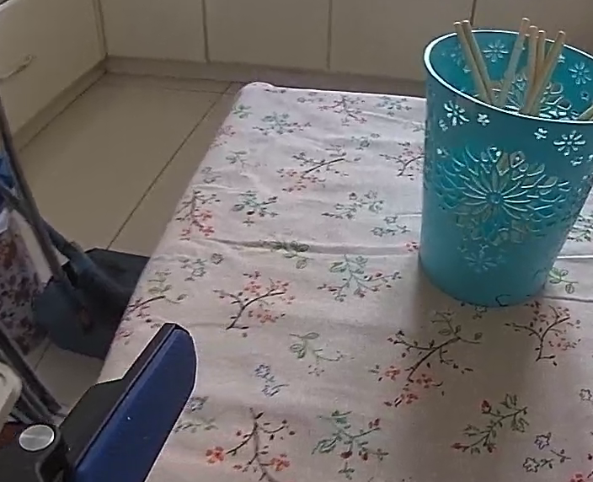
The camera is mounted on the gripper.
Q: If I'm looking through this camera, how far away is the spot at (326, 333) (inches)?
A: 13.3 in
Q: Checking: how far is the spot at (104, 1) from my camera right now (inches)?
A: 55.4 in
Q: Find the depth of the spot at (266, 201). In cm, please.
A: 43.7 cm
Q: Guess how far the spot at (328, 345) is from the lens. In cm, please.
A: 33.2 cm
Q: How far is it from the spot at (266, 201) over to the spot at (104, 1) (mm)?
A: 1324 mm
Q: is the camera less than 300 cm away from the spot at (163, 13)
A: yes
